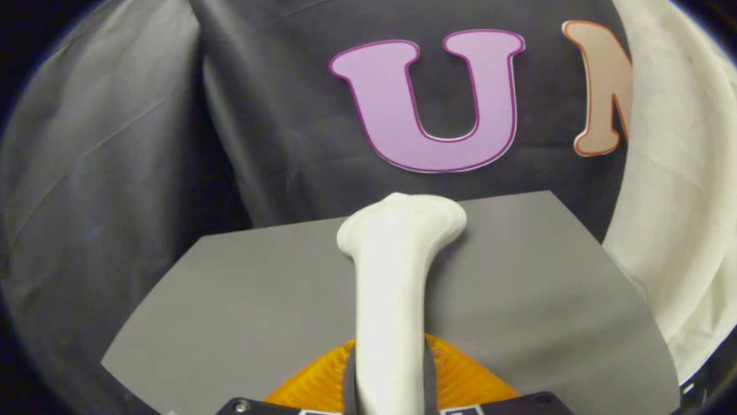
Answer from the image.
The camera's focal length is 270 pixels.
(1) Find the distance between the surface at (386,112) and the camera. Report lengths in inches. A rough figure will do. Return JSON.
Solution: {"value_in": 19}
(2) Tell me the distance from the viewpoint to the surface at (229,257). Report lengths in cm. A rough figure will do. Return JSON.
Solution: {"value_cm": 31}
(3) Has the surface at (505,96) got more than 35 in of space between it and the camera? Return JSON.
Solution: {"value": false}
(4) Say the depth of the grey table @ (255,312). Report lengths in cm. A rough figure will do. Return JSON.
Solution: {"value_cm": 21}
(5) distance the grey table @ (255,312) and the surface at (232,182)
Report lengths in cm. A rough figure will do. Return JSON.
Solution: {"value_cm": 37}
